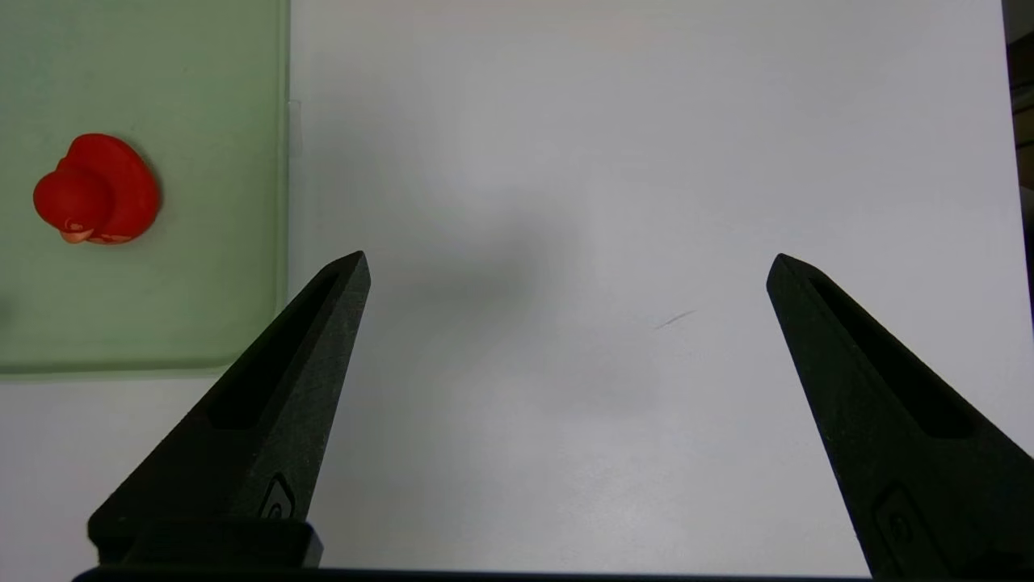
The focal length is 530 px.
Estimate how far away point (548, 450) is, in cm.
26.7
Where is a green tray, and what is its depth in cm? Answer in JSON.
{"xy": [159, 73], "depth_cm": 26.9}
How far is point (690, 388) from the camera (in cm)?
27.4
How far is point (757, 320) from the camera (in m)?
0.28
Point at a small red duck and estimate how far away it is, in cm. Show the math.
Position in the image: (94, 196)
Edge pixels: (61, 235), (138, 154)
Apparent span = √((138 - 61)² + (235 - 154)²) = 112 px
Actual span ≈ 4.9 cm
Distance = focal length × actual span / apparent span = 530 × 4.9 / 112 = 23.2 cm
